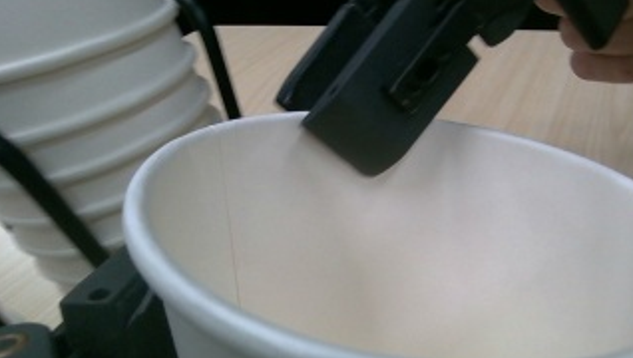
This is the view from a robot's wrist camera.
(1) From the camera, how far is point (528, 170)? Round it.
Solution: About 9 cm
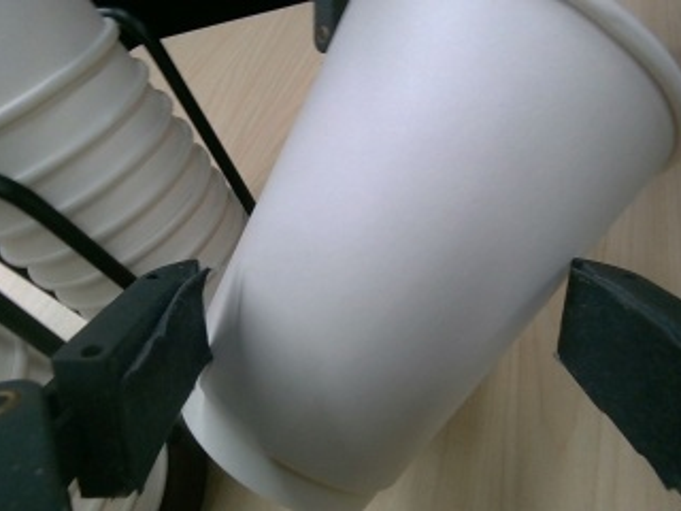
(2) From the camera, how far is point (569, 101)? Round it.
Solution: About 7 cm
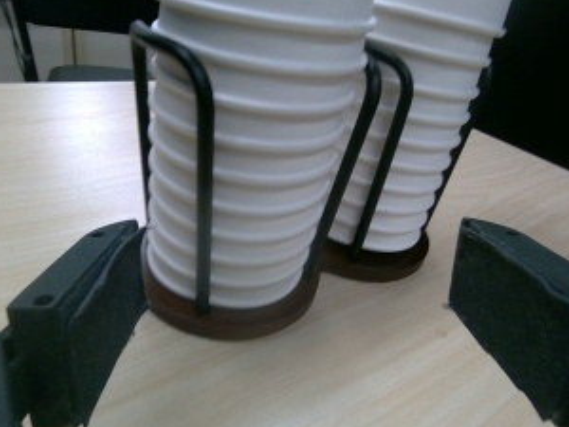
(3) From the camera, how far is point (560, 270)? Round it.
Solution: About 8 cm
